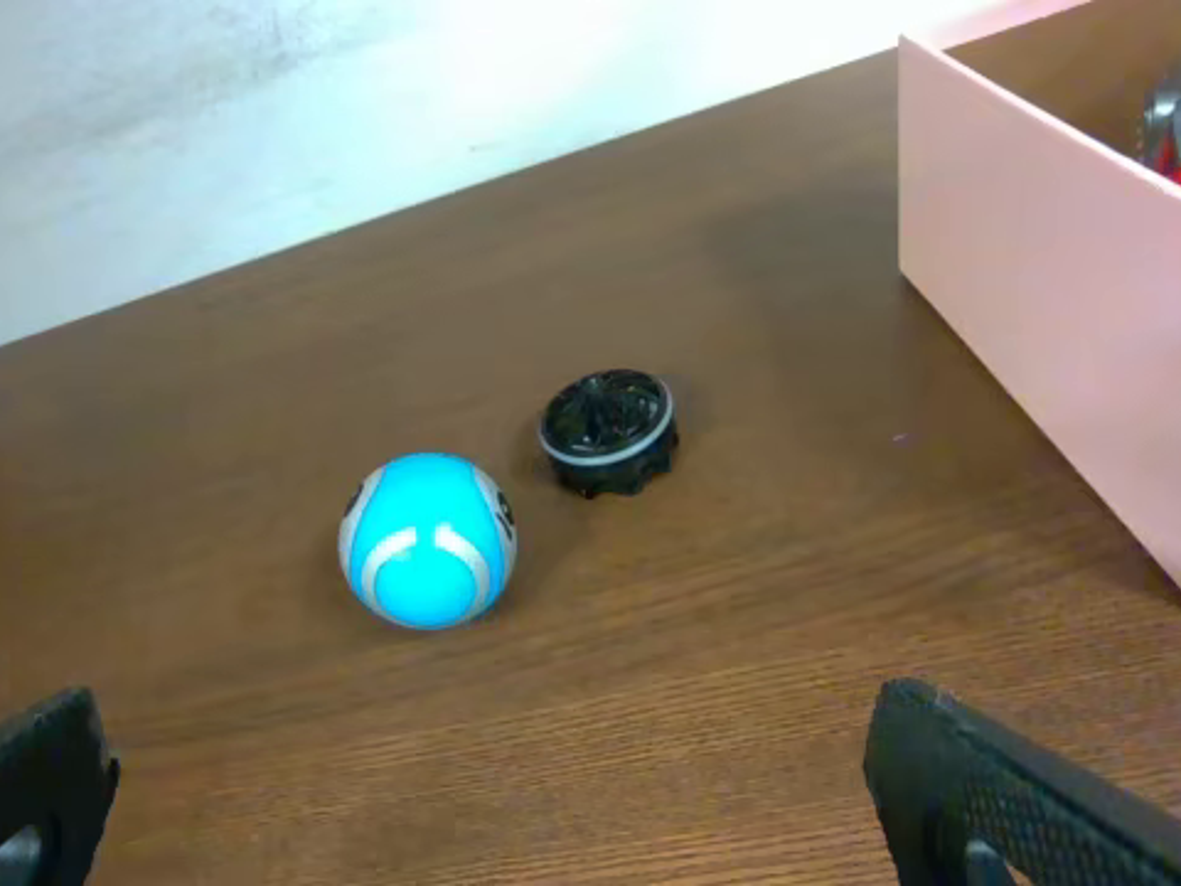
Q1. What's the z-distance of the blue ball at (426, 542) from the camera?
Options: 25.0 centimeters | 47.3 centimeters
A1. 25.0 centimeters

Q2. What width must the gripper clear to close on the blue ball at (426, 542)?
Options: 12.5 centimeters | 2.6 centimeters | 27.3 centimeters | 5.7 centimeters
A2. 5.7 centimeters

